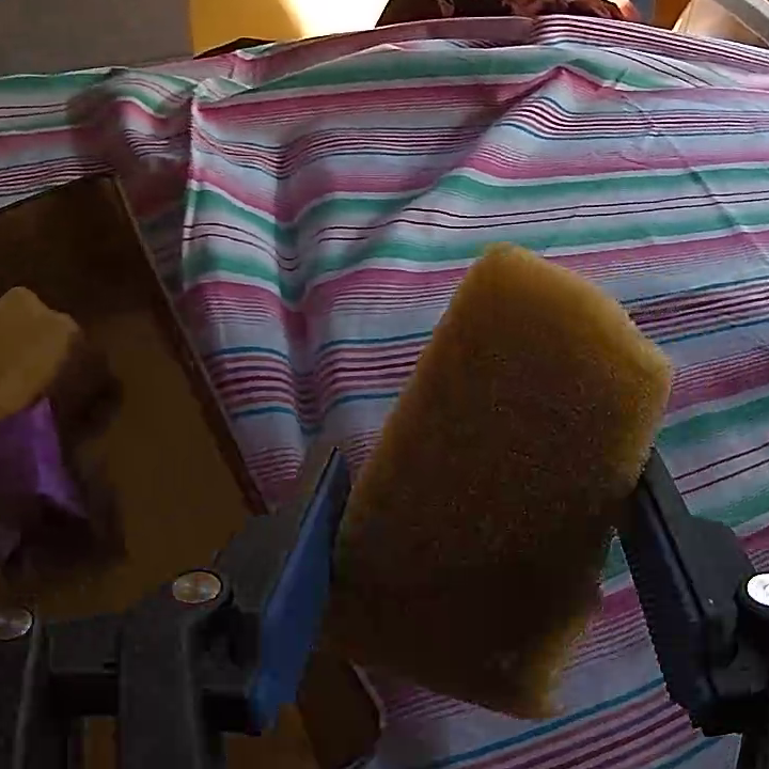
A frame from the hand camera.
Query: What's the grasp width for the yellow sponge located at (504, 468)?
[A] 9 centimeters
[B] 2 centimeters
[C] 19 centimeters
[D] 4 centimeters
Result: D
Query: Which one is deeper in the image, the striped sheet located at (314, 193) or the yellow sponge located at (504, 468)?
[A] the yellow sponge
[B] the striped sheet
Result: B
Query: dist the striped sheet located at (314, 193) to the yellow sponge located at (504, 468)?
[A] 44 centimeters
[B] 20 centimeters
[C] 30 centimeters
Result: C
